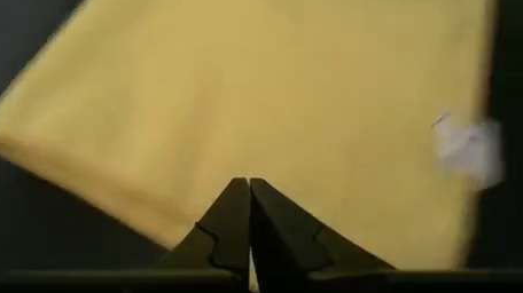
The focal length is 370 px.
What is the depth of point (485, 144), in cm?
14.0
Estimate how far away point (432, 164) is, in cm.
13.8
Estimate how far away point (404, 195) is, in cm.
13.4
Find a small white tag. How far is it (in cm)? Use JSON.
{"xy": [468, 145], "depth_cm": 14.0}
